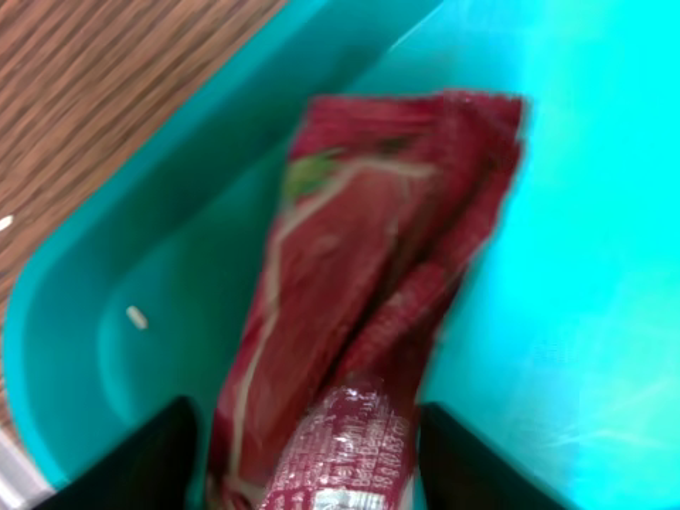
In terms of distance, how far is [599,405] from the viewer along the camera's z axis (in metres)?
0.10

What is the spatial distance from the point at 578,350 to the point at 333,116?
7.0 centimetres

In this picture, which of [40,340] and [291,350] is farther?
[40,340]

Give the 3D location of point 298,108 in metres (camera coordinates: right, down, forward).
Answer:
(-0.008, -0.028, 0.088)

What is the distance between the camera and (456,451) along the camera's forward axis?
2.83 inches

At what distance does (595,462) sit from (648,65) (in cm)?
8.2

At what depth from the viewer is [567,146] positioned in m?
0.09

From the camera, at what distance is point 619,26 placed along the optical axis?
8.1cm

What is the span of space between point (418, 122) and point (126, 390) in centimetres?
9.7

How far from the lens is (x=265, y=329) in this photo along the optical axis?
74mm

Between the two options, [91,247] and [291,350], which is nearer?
[291,350]

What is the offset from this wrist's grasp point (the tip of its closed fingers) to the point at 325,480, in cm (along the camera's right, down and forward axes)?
(0.5, 0.0, -2.6)

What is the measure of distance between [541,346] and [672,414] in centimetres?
3.1

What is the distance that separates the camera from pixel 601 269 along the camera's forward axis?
0.09m

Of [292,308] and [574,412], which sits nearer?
[292,308]

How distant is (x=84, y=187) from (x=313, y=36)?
0.07 meters

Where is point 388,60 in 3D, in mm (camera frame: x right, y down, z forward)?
(9, -36, 86)

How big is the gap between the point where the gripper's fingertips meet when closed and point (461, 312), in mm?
40

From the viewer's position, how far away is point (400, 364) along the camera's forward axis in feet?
0.24

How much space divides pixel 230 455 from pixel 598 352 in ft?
0.25

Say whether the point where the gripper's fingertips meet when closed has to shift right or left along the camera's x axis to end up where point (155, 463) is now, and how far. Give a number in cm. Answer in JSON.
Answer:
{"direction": "left", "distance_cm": 2.0}

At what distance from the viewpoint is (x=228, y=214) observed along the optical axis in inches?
3.92

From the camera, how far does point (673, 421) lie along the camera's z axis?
3.94 inches

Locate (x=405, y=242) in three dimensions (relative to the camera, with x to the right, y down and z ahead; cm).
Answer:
(1.0, -0.2, 7.1)
